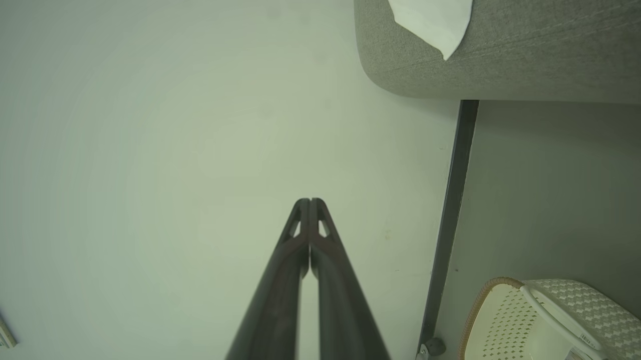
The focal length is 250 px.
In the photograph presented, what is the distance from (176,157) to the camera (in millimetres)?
525

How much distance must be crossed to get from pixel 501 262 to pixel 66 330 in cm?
114.0

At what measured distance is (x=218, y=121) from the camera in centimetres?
51.1

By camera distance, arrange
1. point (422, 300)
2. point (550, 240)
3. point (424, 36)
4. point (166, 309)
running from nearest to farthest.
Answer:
point (424, 36) → point (550, 240) → point (166, 309) → point (422, 300)

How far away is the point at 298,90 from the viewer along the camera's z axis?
0.511 metres

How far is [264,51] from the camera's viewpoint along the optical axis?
18.62 inches

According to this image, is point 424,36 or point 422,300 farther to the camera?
point 422,300

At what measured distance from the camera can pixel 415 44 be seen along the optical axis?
247 millimetres

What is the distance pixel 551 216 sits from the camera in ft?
1.447

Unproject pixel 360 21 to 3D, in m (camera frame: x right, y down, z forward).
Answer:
(0.059, -0.265, 0.362)

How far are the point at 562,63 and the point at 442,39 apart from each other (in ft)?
0.282

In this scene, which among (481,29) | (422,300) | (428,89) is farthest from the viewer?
(422,300)

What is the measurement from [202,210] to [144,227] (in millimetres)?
142

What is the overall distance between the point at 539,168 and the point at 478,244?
247mm

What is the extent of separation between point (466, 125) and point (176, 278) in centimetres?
83.7

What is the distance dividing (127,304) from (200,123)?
21.06 inches

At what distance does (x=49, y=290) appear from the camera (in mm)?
573

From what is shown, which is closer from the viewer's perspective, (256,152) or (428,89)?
(428,89)

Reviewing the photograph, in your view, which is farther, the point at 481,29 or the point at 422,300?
the point at 422,300

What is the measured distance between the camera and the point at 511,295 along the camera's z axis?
1.405 ft

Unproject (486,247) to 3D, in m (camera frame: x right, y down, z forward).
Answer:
(0.408, 0.123, 0.601)

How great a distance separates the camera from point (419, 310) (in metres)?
0.825

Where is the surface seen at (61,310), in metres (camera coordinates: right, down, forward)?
(-0.682, 0.294, 0.601)
